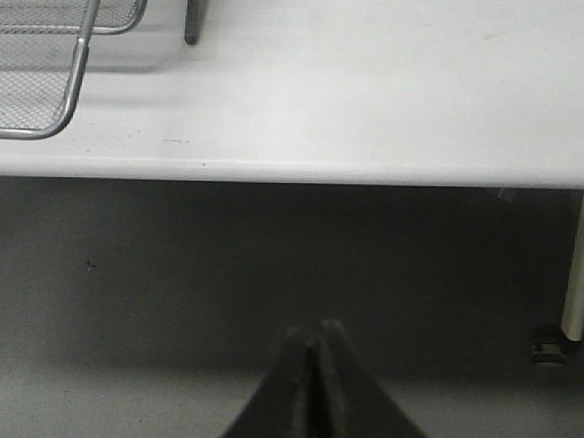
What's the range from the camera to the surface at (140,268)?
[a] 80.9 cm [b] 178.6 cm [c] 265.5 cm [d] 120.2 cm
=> [d]
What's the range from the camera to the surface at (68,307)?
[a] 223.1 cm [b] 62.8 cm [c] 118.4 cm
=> [c]
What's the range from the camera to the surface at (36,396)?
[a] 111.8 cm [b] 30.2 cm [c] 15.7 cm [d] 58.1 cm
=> [a]
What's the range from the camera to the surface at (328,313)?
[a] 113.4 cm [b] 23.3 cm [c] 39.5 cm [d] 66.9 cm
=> [a]
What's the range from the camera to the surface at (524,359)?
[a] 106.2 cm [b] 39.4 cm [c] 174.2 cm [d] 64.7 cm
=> [a]
